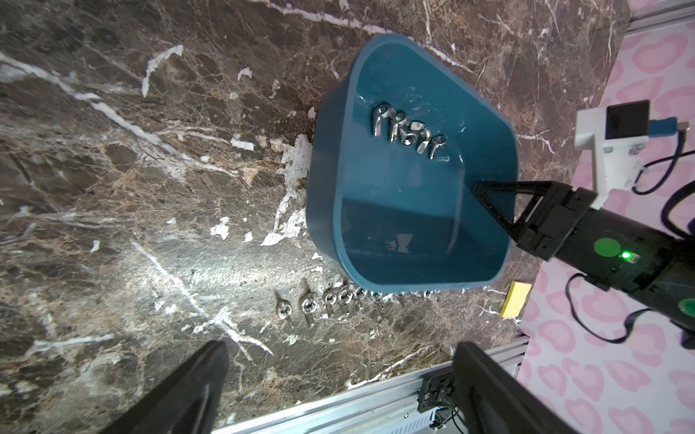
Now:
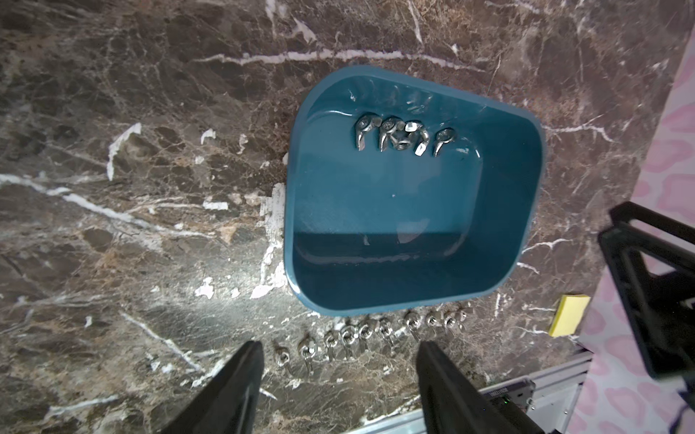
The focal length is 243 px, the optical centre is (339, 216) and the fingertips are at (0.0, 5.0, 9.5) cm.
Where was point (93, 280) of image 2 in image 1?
[108, 200]
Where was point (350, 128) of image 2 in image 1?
[368, 114]
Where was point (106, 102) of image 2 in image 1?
[152, 15]
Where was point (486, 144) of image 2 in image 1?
[468, 149]
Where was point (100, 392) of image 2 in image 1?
[94, 329]
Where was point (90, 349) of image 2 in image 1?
[92, 278]
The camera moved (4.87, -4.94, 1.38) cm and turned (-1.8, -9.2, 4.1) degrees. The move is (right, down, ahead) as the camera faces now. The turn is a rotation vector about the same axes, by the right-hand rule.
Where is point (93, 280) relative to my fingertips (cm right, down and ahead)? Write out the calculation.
Same point in image 1: (108, 200)
Lens distortion: small
Corrected for the turn = (108, 200) rotated by (1.8, 9.2, -4.1) degrees = (172, 208)
Parallax in x = 172 - 93 = 79 px
Pixels from centre = 172 - 339 = -167 px
Depth = (focal length * move right - pixels from centre * move ahead) / parallax = (243 * 4.87 - (-167) * 1.38) / 79 = (1183.41 - (-230.46)) / 79 = 1413.87 / 79 = 17.9 cm
Right of the camera: about -18.2 cm
Down from the camera: about 4.4 cm
From the fingertips = (right, down, depth) - fingertips = (-18.2, 4.4, 17.9) - (0.0, 5.0, 9.5) = (-18.2, -0.6, 8.4) cm
Between the fingers? no
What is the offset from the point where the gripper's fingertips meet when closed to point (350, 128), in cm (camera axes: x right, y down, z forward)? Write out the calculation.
Same point in image 1: (368, 114)
Lens distortion: small
Corrected for the turn = (368, 114) rotated by (1.8, 9.2, -4.1) degrees = (401, 98)
Parallax in x = 401 - 350 = 51 px
Pixels from centre = 401 - 339 = 62 px
Depth = (focal length * move right - pixels from centre * move ahead) / parallax = (243 * 4.87 - 62 * 1.38) / 51 = (1183.41 - 85.56) / 51 = 1097.85 / 51 = 21.5 cm
Right of the camera: about 1.0 cm
Down from the camera: about -7.2 cm
From the fingertips = (right, down, depth) - fingertips = (1.0, -7.2, 21.5) - (0.0, 5.0, 9.5) = (1.0, -12.2, 12.0) cm
Between the fingers? no
